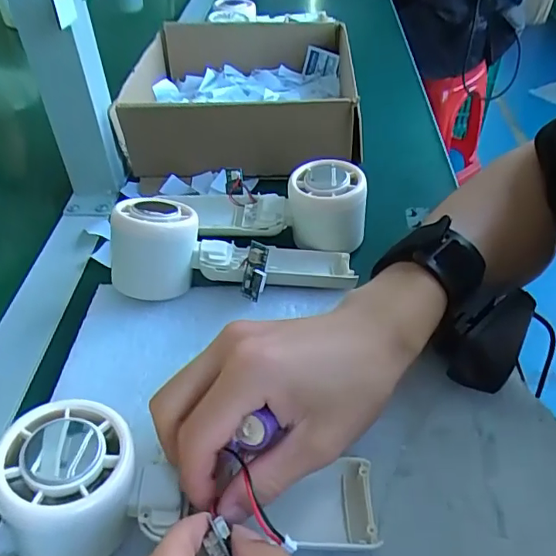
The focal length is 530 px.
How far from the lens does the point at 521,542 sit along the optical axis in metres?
0.240

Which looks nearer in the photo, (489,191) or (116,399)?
(116,399)

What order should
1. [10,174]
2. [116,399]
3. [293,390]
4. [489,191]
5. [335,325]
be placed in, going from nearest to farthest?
1. [293,390]
2. [335,325]
3. [116,399]
4. [489,191]
5. [10,174]

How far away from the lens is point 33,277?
0.396m

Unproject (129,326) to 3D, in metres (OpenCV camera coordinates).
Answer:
(-0.096, 0.031, 0.339)

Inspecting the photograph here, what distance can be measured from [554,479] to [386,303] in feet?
0.390

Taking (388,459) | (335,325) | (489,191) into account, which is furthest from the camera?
(489,191)

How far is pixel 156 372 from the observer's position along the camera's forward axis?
0.314 meters

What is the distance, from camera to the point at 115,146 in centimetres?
46.0

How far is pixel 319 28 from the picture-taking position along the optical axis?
0.576 meters

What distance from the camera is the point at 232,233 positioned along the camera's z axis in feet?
1.285

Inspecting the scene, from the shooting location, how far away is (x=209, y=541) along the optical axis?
0.670ft

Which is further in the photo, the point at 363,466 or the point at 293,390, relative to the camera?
the point at 363,466

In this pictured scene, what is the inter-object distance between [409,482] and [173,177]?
322 millimetres

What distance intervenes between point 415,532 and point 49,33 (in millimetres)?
385

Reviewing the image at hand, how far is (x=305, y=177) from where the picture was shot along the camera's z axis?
0.381 metres

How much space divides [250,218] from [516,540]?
0.265 m

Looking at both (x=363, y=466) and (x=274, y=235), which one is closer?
(x=363, y=466)

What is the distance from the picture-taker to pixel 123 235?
332 millimetres

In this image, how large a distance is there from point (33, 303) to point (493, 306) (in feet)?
1.002

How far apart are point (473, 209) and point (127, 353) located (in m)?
0.253

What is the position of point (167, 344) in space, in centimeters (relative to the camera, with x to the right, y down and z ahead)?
(-6.9, 4.2, 33.2)

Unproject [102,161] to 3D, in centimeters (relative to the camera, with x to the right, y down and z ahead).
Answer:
(-14.9, -9.9, 44.8)
